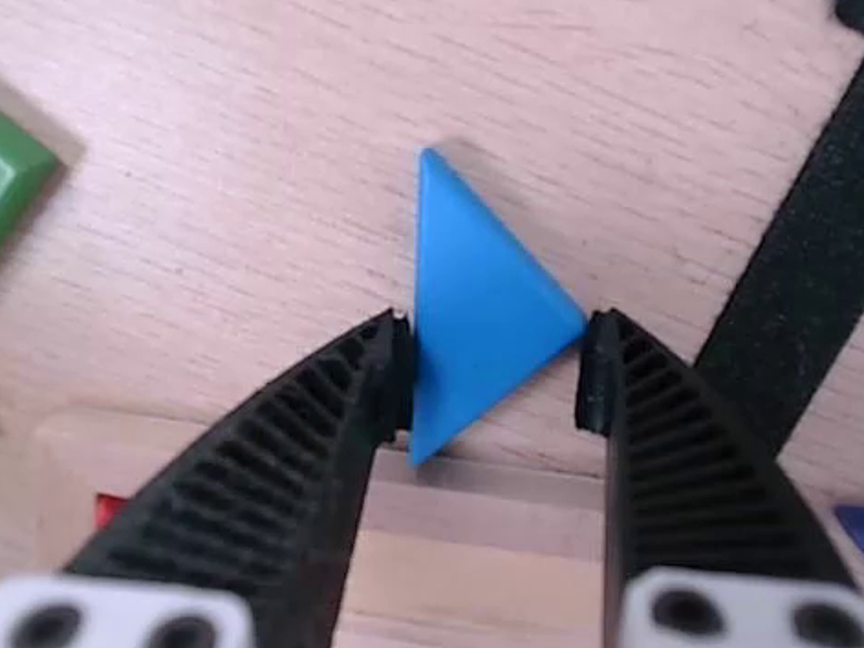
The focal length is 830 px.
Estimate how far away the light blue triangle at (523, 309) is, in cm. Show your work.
Physical size ~ 2.4 cm
Edges: (415, 306), (585, 311)
Apparent size = sqrt((585 - 415)**2 + (311 - 306)**2) = 170 px
Distance = focal length * physical size / apparent size = 830 * 2.4 / 170 = 11.7 cm
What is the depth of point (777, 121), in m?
0.114
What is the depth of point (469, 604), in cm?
14.1
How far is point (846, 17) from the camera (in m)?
0.109
